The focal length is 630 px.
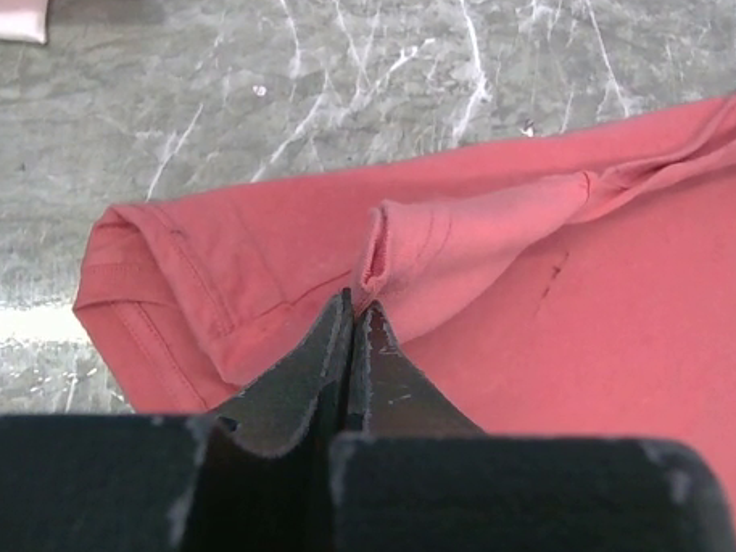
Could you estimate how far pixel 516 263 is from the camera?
383mm

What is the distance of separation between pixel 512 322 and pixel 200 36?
9.64 inches

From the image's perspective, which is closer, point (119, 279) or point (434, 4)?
point (119, 279)

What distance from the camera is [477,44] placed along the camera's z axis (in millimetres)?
410

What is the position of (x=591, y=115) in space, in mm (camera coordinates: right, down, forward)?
(157, -113, 432)

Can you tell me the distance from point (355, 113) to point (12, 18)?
183 millimetres

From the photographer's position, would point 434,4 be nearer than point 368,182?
No

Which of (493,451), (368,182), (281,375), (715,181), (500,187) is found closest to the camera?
(493,451)

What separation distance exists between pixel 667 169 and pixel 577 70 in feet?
0.307

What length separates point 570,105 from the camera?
427 millimetres

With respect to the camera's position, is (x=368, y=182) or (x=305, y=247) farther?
(x=368, y=182)

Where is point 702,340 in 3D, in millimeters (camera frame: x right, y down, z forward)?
(230, 44, 427)

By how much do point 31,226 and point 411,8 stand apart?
25.9cm

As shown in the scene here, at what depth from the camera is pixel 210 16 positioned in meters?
0.352

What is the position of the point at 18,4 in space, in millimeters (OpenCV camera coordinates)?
(-174, -136, 308)

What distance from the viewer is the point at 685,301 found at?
0.427m

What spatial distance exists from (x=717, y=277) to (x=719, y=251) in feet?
0.064

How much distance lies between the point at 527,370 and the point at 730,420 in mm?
162

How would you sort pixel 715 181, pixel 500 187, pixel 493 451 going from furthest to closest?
pixel 715 181 > pixel 500 187 > pixel 493 451

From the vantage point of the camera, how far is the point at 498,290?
0.377 m

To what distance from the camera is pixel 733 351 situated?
434 millimetres

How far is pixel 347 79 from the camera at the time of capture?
0.374 m

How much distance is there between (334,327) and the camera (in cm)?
12.1
